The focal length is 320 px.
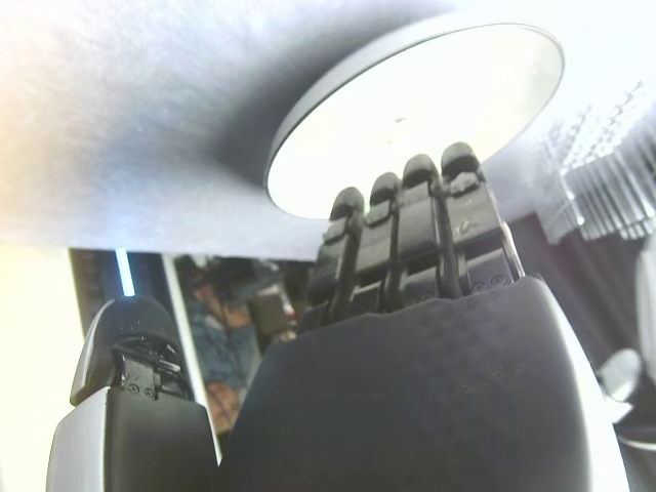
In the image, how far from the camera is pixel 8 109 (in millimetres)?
134

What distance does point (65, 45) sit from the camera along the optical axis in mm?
120
